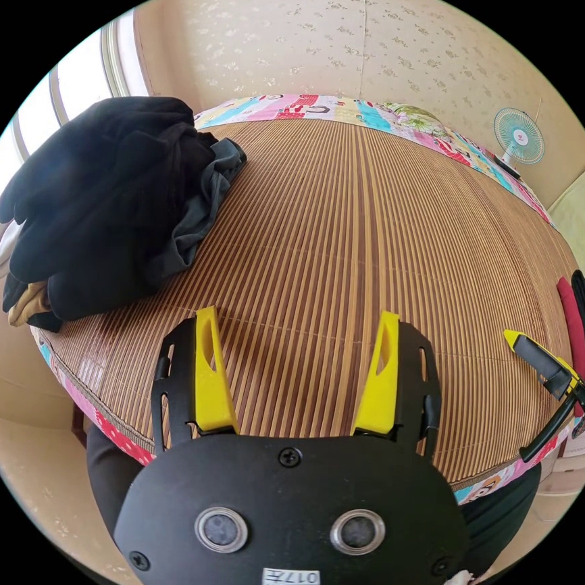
- Between the point at <339, 238> and the point at <252, 390>, which is further from where the shot was taken?
- The point at <339, 238>
- Compute the depth of the point at <401, 219> in camera coordinates.
- 22.5 centimeters
- From the camera's point of view, which is nearer: the point at <463, 389> or the point at <175, 232>?
- The point at <463, 389>
- Is the point at <304, 267> or is the point at <404, 317> the farther one from the camera?
- The point at <304, 267>
- What's the straight distance from the point at <304, 267> over to the point at <252, 390>?
- 12.3 centimeters
